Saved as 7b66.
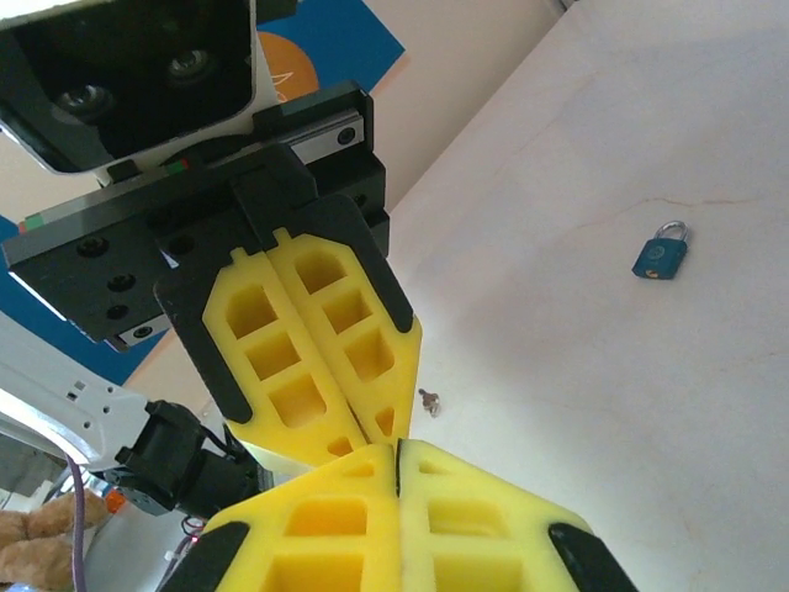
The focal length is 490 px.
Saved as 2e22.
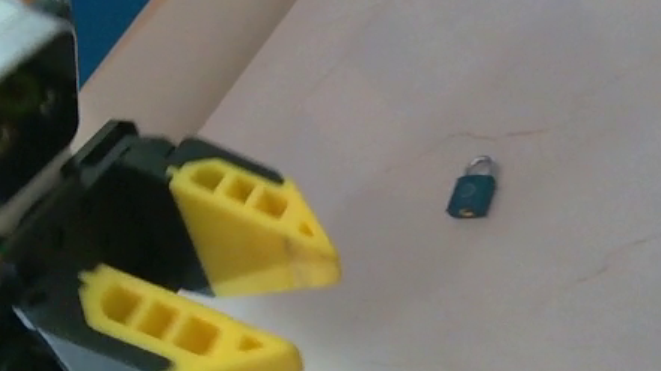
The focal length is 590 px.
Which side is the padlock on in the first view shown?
right

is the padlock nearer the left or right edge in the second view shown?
right

